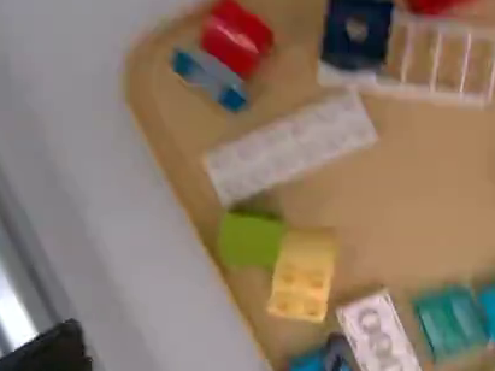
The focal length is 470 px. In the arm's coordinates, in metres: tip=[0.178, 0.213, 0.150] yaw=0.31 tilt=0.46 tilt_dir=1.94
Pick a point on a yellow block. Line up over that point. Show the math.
Yellow block: at (304, 270)
Where the gripper would land: (305, 230)
Offset right in the image ≈ -0.001 m
Offset up in the image ≈ -0.021 m
Image right, in the arm's axes = (cos(yaw), sin(yaw)) = (cos(0.31), sin(0.31)) = (0.952, 0.305)
Image up, in the arm's axes = (-sin(yaw), cos(yaw)) = (-0.305, 0.952)
Move = offset right × image right + offset up × image up = -0.001 × (0.952, 0.305) + (-0.021) × (-0.305, 0.952) = (0.005, -0.020) m
Goal = tip + move = (0.178, 0.213) + (0.005, -0.020) = (0.183, 0.193) m
Distance to move = √(0.005² + (-0.020)²) = 0.021 m
Already lined up (within 0.02 m)? 0.021 ≥ 0.02, so no
